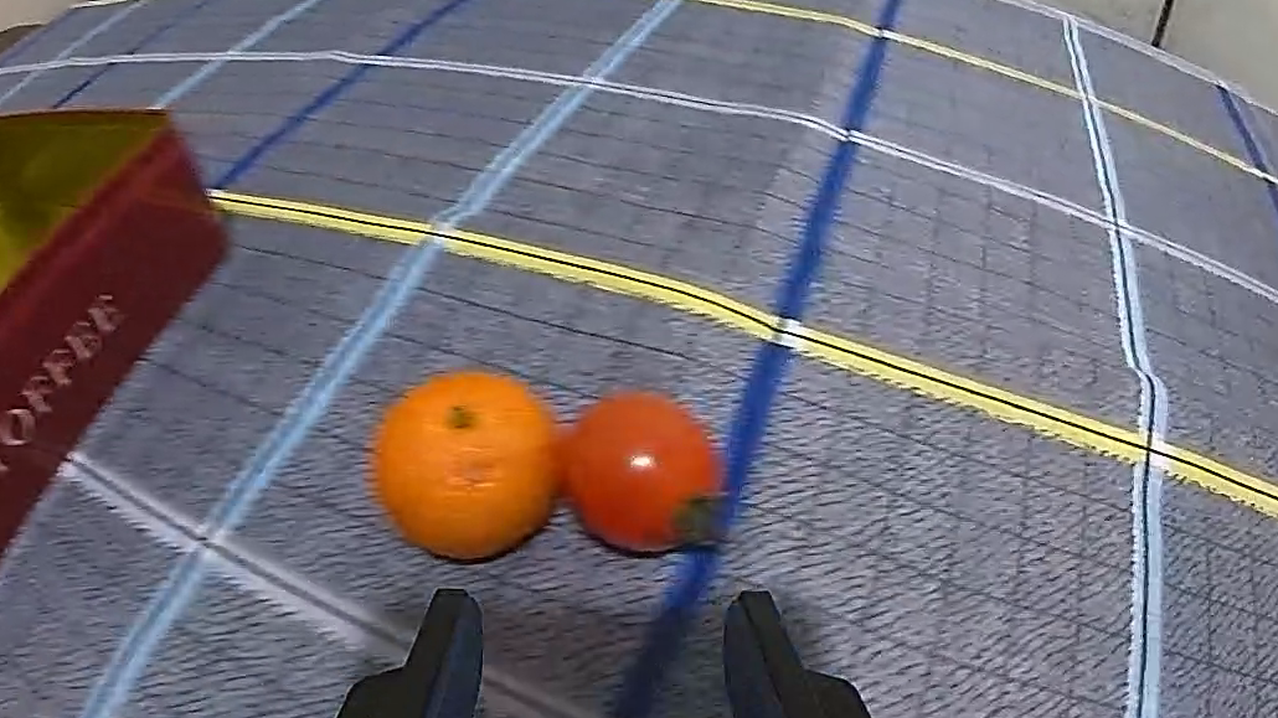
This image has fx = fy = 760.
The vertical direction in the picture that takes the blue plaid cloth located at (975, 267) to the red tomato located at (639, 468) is down.
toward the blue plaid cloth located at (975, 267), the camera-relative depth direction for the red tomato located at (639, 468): farther
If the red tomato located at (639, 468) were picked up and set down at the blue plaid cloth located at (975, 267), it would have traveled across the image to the right.
